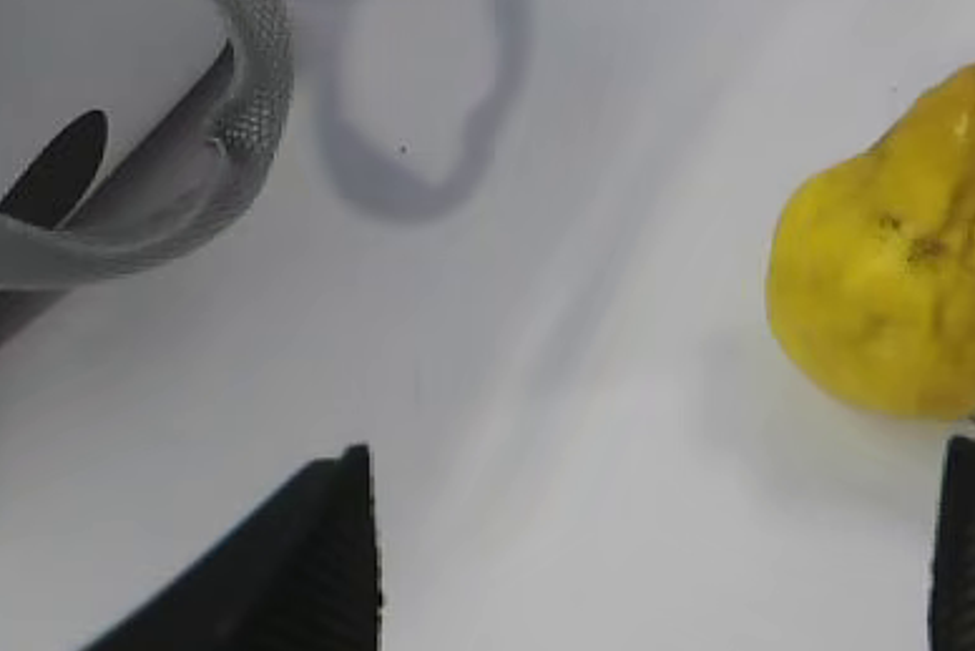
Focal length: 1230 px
Robot self-check: advance 3 inches in gripper direction; still short of the pear located at column 920, row 257? Answer yes or no.
yes
Where does the pear located at column 920, row 257 sit, left or right, with respect to the gripper?
Right!
